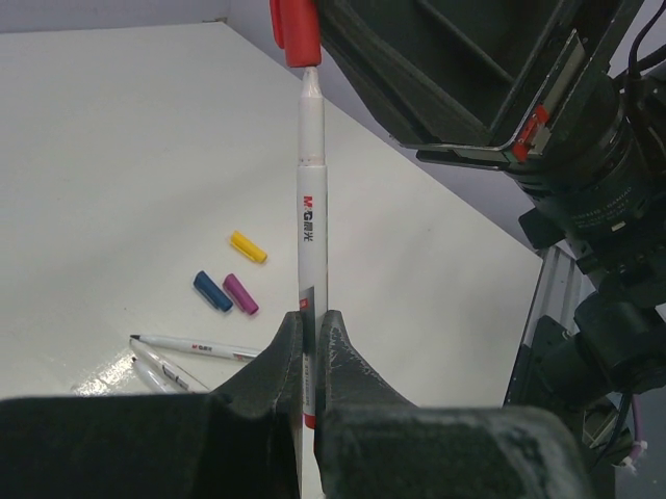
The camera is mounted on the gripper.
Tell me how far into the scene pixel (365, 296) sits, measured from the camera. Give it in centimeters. 43.2 centimeters
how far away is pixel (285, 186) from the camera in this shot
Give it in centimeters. 49.9 centimeters
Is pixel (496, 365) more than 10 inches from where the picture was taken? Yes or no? Yes
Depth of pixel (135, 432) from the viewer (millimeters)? 32 millimeters
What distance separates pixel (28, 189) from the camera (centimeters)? 35.1 centimeters
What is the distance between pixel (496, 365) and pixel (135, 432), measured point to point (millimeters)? 468 millimeters
